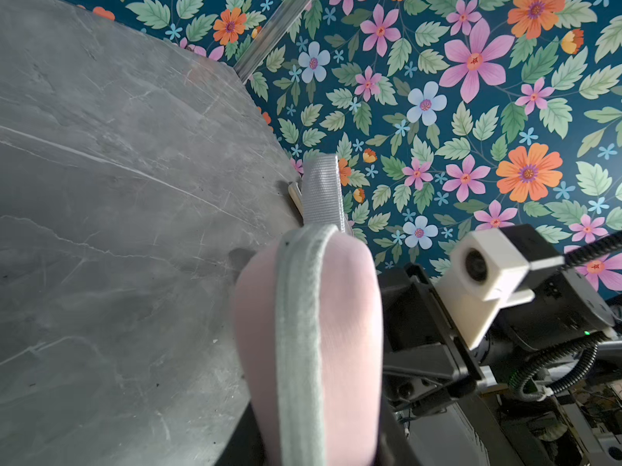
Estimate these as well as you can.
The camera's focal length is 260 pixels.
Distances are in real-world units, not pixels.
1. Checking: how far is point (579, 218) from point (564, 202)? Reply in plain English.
I get 1.8 inches.
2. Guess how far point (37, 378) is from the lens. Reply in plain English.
That's 7.8 inches.
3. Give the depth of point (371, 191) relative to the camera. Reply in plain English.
Its depth is about 28.7 inches.
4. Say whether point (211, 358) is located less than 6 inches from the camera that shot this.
No
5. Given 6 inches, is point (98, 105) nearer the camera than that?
No
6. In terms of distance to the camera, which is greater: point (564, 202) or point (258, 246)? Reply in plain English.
Point (564, 202) lies farther out.
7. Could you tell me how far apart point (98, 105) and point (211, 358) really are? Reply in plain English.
13.0 inches
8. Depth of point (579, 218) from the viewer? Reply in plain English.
21.8 inches, roughly.
